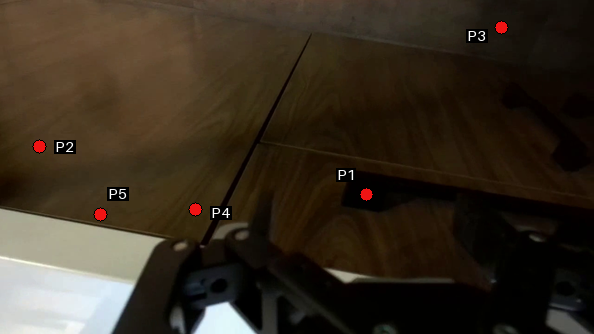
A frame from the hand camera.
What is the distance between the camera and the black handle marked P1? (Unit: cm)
29.7
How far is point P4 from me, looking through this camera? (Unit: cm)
27.6
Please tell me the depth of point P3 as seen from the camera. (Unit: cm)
86.6
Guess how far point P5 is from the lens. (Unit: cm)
26.2
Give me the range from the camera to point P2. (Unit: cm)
33.5
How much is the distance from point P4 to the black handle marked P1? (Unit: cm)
14.4
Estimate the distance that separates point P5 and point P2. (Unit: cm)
13.8
